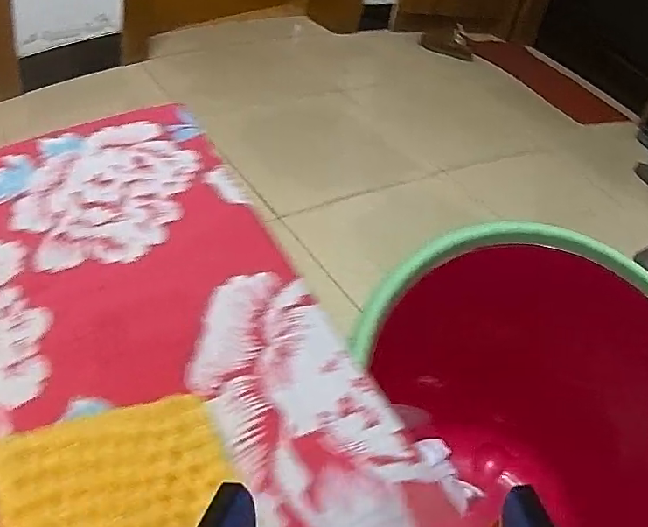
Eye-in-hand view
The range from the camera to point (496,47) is 2.379 metres.
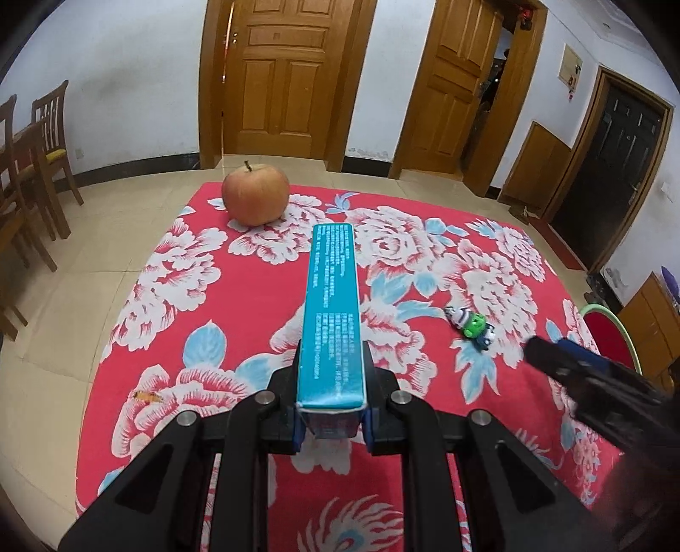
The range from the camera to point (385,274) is 0.243 metres.
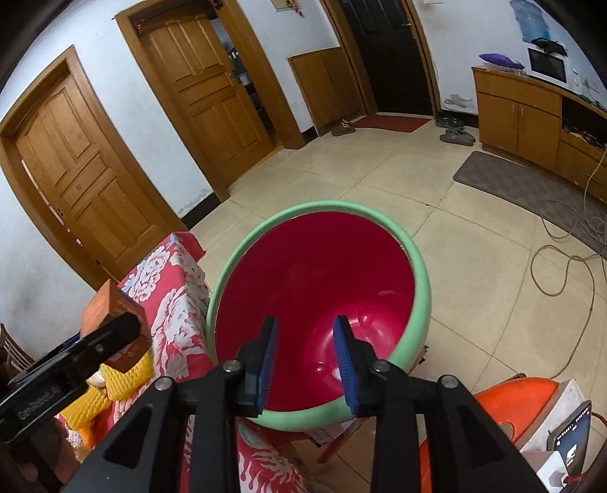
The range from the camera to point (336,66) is 1.725 metres.
